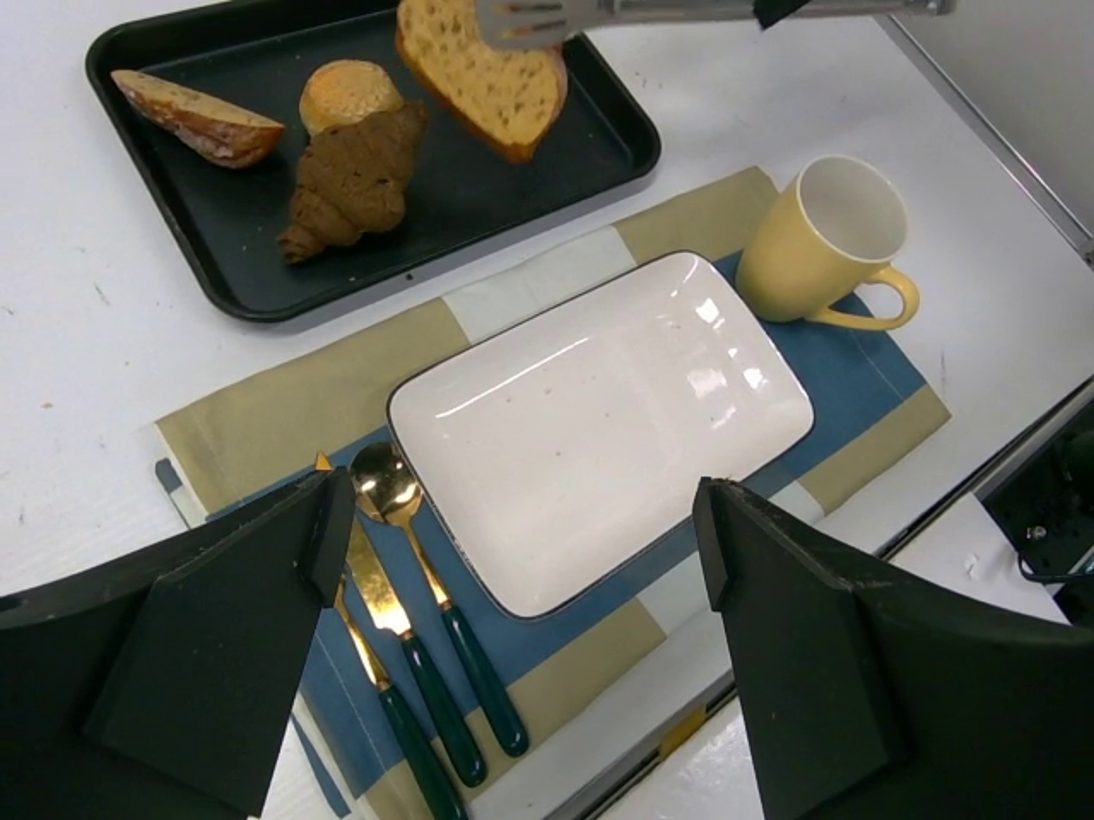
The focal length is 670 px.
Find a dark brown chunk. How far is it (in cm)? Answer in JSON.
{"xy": [351, 180], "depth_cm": 40.1}
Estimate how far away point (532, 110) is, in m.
0.419
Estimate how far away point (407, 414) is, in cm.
38.2
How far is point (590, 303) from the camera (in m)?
0.438
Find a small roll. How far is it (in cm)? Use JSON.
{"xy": [351, 94], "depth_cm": 43.3}
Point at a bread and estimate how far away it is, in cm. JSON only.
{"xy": [488, 77], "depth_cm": 40.9}
